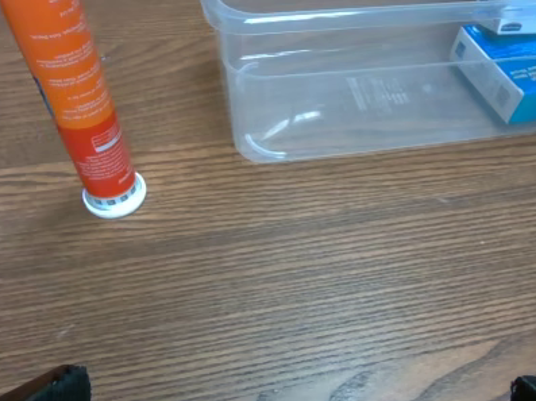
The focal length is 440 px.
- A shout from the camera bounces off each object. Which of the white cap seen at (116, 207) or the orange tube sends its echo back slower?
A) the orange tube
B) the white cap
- B
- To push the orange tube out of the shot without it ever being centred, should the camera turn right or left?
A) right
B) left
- A
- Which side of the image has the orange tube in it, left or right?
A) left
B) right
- A
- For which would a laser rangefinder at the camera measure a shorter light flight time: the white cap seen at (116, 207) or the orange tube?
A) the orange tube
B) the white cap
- A
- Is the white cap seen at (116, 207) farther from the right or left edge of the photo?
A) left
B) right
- B
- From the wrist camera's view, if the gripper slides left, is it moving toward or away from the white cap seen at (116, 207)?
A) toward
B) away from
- A
